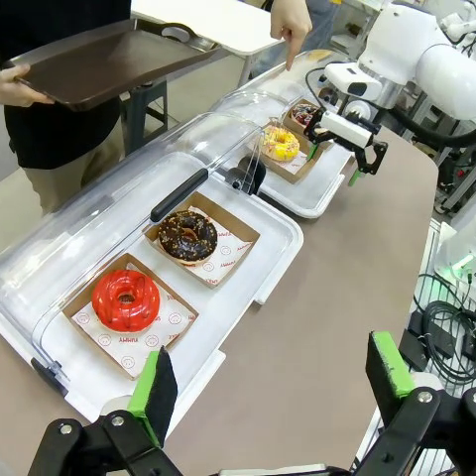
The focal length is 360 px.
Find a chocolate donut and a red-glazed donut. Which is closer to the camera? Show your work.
Chocolate donut: at (188, 237), depth ≈ 58.9 cm
Red-glazed donut: at (126, 299), depth ≈ 49.5 cm
Depths: 49.5 < 58.9
Answer: red-glazed donut
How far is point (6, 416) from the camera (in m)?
0.354
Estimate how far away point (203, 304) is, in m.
0.547
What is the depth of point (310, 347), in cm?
58.8
